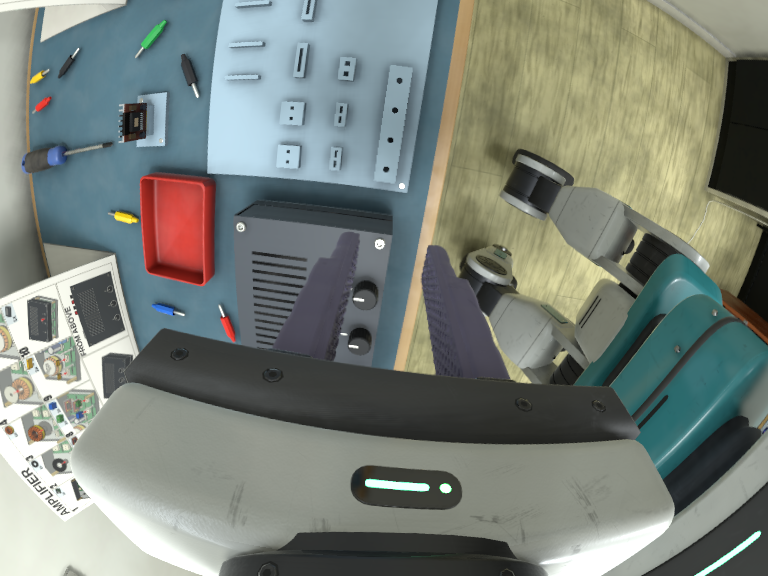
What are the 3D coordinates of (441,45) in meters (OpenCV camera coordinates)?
(0.053, -0.224, 0.259)

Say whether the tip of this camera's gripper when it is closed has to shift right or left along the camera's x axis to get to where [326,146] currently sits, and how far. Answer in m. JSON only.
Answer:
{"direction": "left", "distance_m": 0.059}

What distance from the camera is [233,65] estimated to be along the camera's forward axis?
10.35 inches

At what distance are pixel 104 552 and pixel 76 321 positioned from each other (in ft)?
2.243

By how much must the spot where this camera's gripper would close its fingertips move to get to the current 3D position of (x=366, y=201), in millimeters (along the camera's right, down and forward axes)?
(-22, -67, 125)

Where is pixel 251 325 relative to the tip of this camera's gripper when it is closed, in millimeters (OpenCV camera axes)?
(-138, 57, 120)

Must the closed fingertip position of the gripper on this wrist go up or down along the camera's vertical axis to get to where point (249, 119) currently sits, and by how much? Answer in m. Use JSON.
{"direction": "up", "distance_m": 0.146}

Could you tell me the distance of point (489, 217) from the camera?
113.6 cm

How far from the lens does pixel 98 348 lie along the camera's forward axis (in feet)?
1.210

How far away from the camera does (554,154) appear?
101.8cm

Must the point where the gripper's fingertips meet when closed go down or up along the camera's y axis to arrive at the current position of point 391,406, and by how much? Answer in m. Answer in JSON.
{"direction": "down", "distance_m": 0.044}

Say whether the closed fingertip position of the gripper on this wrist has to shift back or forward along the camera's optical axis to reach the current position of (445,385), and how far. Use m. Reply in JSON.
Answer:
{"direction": "back", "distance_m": 0.130}

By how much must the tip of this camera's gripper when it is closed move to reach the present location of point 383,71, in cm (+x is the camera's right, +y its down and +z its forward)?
(-0.5, -17.7, 6.1)

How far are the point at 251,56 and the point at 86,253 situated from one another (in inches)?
14.33

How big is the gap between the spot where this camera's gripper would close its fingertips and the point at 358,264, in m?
0.090

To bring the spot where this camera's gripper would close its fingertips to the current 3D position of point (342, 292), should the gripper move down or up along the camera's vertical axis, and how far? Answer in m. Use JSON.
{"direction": "down", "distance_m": 0.021}

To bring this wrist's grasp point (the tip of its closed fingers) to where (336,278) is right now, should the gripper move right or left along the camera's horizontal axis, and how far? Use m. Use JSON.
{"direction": "left", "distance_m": 0.024}

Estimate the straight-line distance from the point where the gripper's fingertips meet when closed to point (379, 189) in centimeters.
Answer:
14.2

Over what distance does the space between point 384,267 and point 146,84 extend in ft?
1.110

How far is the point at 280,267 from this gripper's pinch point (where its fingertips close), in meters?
0.132
